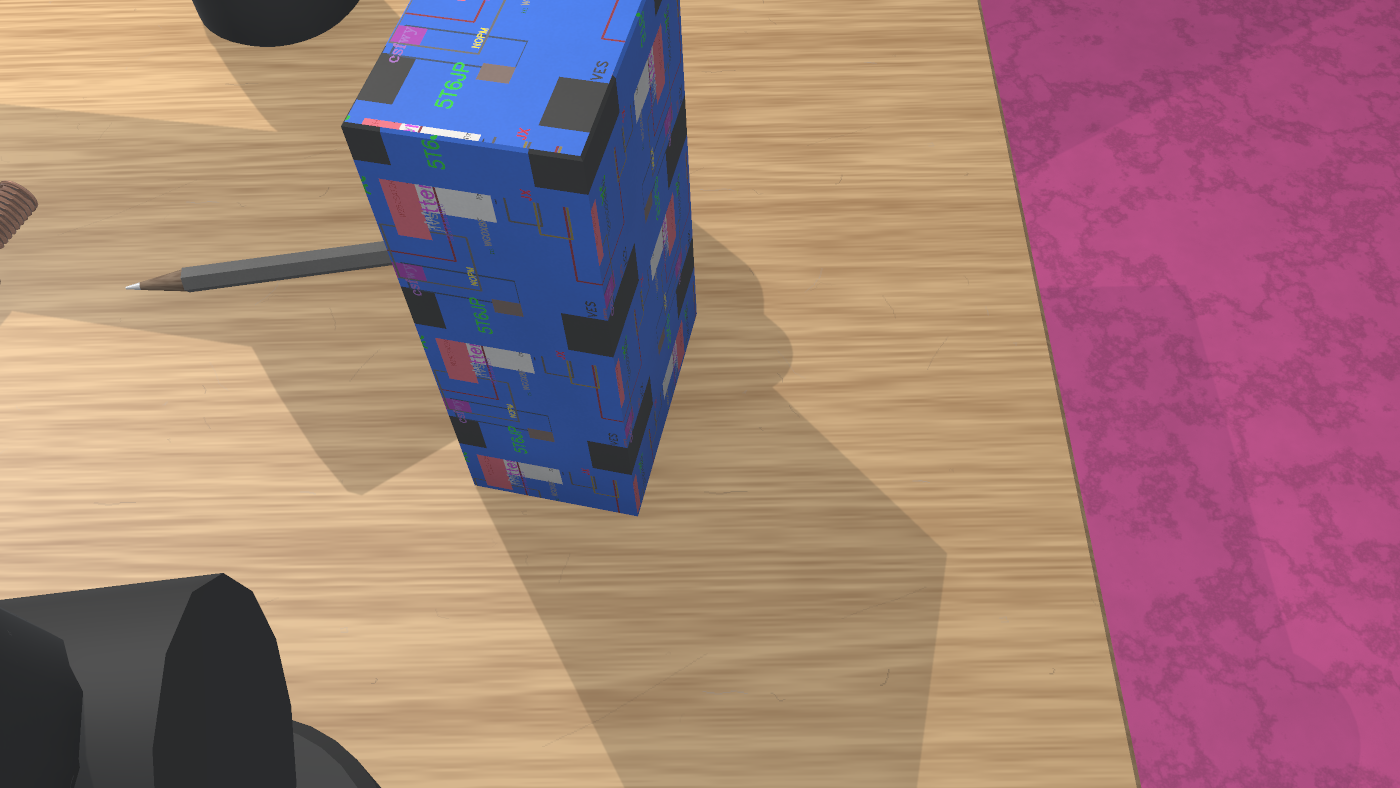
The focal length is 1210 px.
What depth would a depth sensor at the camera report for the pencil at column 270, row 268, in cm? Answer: 46.6cm.
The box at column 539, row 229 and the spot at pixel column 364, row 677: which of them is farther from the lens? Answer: The spot at pixel column 364, row 677.
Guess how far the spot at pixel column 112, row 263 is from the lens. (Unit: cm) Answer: 48.1cm.
